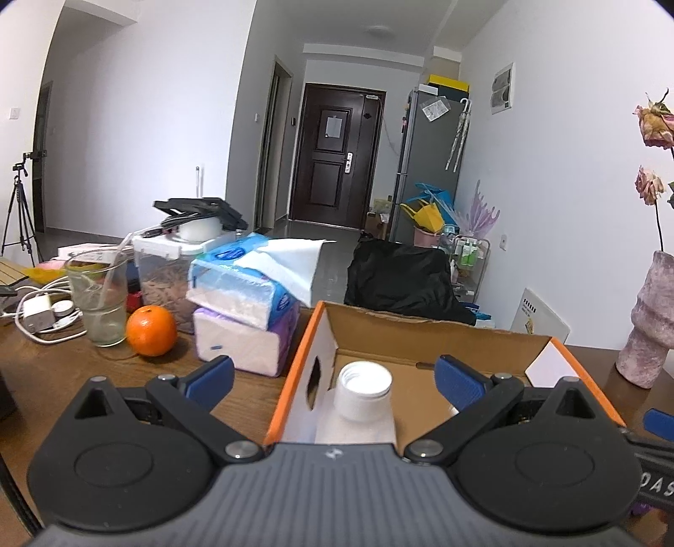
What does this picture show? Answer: A black gripper with blue pads faces an open cardboard box holding a white bottle on a wooden table, with tissue packs, a glass and an orange fruit nearby and a dark door in the background.
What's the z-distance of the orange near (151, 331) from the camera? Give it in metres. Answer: Approx. 0.30 m
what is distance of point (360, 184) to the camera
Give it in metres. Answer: Approx. 4.32 m
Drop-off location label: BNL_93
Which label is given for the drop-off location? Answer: BNL_93
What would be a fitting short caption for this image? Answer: Robot gripper over a cluttered table
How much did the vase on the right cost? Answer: The photo can't tell us what the vase cost.
